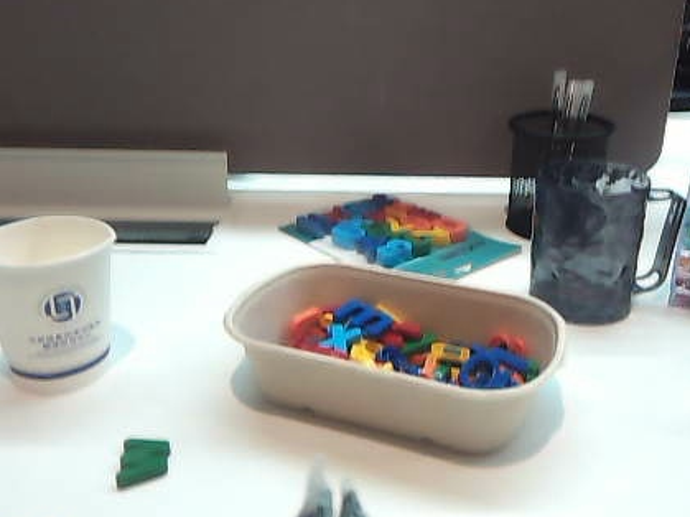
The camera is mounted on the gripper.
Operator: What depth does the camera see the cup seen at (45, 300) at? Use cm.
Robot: 42 centimeters
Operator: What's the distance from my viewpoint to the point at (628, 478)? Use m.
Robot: 0.37 meters
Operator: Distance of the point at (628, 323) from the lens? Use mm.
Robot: 505 millimeters
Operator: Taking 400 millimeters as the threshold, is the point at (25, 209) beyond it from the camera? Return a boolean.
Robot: True
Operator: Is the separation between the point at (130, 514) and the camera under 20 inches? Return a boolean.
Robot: True
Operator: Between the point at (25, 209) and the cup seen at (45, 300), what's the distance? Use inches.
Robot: 13 inches
